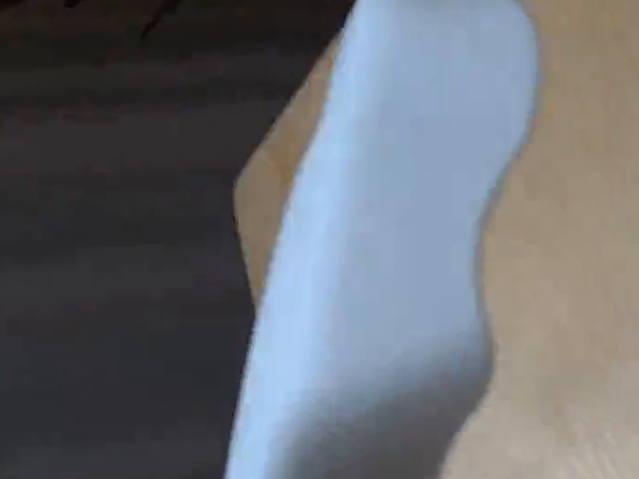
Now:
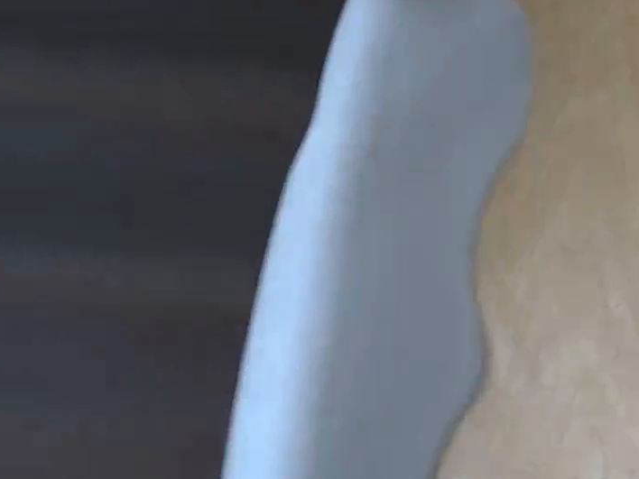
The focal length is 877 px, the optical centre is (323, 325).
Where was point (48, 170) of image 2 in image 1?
out of view
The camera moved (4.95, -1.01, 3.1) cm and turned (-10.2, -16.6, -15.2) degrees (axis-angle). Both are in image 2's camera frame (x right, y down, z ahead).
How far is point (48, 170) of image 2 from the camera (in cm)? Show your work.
Match in image 1: out of view, so can't triangulate
Depth ≈ 93.3 cm
